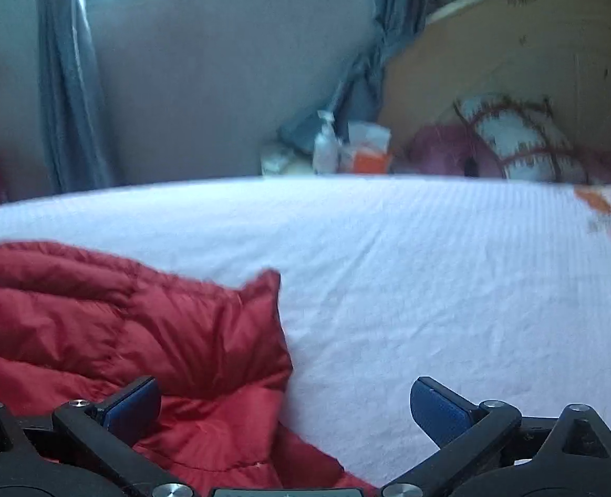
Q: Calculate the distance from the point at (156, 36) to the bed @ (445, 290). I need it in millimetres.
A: About 1049mm
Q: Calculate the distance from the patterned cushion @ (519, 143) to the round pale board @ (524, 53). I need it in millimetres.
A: About 337mm
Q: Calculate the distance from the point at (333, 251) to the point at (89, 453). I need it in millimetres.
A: About 182mm
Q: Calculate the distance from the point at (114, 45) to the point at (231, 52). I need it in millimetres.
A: About 335mm
